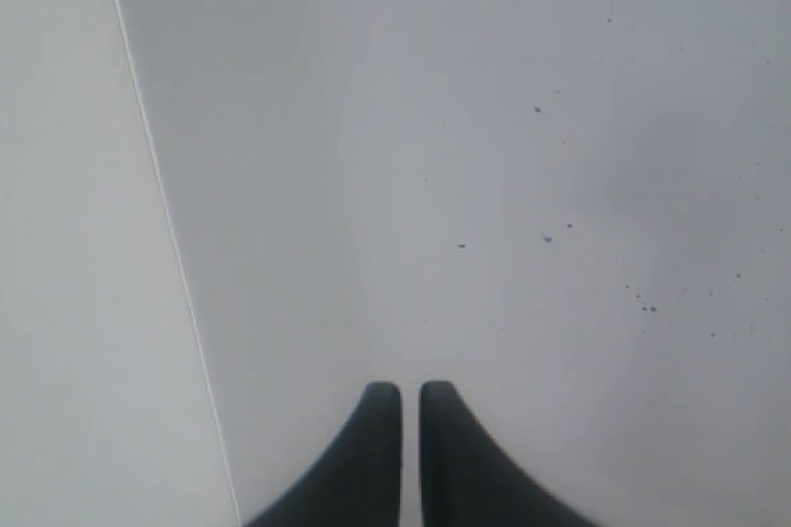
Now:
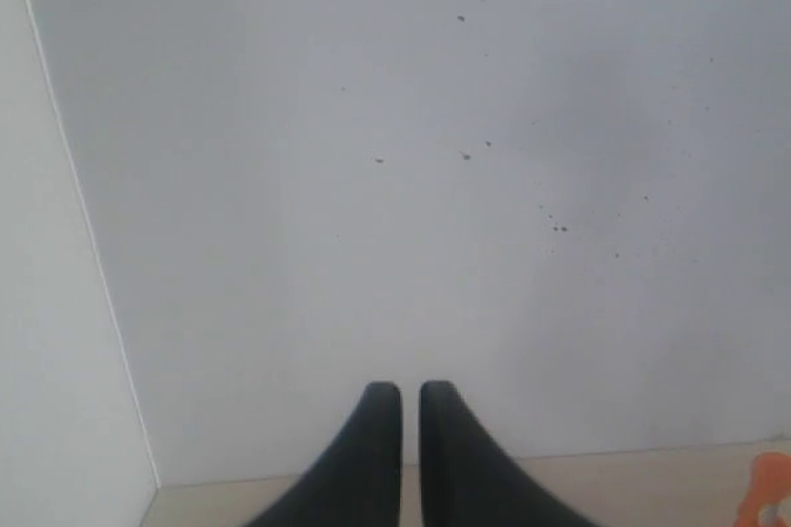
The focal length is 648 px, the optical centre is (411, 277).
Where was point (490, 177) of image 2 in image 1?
[572, 259]
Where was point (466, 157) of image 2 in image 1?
[547, 240]
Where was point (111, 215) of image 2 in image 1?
[212, 306]
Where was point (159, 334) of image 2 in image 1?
[252, 418]
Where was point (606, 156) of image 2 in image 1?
[693, 235]
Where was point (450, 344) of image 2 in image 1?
[538, 428]
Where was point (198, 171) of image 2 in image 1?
[292, 262]
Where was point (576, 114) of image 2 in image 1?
[658, 194]
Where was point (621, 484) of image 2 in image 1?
out of view
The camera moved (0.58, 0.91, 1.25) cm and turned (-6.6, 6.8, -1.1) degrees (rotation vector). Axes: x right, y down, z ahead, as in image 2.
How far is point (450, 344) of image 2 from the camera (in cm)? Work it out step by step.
Match in image 1: (538, 428)
Lens distortion: small
Corrected for the turn = (538, 428) rotated by (6.6, -6.8, 1.1) degrees = (456, 351)
Parallax in y = 351 - 344 = 7 px, too small to triangulate
Depth: about 76.3 cm
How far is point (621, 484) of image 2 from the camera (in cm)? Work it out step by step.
Match in image 1: out of view, so can't triangulate
Depth: about 77.5 cm
